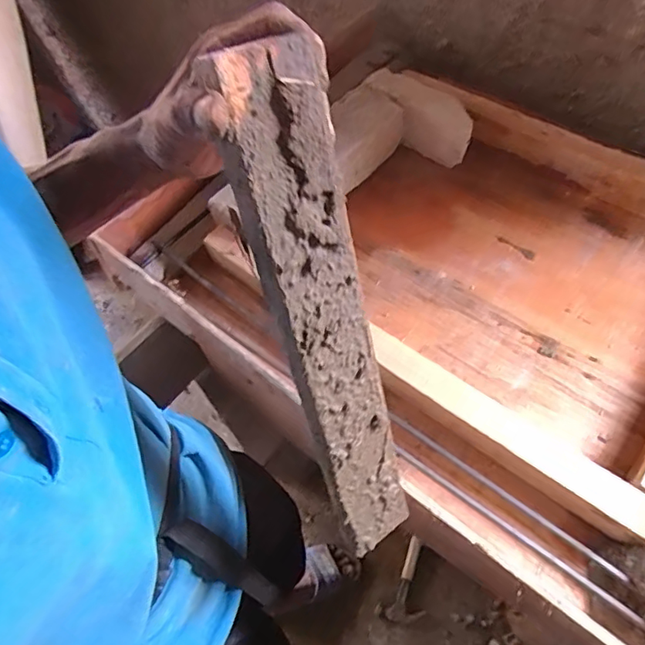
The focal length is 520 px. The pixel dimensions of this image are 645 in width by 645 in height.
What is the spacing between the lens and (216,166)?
36.2cm

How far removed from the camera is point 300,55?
262 millimetres

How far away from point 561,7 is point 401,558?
114.3cm

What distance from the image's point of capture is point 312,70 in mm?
267

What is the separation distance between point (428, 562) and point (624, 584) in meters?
1.007

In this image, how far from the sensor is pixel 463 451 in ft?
1.763

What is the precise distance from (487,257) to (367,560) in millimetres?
901

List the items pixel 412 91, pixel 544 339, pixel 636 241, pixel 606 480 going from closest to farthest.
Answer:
pixel 606 480
pixel 544 339
pixel 636 241
pixel 412 91

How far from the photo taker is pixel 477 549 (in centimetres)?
43.6

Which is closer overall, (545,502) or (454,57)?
(545,502)

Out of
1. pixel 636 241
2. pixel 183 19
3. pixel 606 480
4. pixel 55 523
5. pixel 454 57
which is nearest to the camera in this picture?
pixel 55 523

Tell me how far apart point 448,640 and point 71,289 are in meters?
1.273

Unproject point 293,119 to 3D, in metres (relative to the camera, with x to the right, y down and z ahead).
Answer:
(-0.015, -0.104, 0.266)

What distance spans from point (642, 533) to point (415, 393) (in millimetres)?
223

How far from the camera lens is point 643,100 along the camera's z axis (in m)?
0.716

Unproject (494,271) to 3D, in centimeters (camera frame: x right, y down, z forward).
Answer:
(21.5, -6.3, 64.7)

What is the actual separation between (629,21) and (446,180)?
0.290m

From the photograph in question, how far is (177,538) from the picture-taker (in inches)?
17.49

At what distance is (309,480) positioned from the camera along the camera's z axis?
4.514 feet

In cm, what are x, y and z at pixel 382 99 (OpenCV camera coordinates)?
(8.5, -31.8, 74.0)

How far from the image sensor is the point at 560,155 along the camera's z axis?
691 millimetres

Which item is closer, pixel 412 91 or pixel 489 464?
pixel 489 464
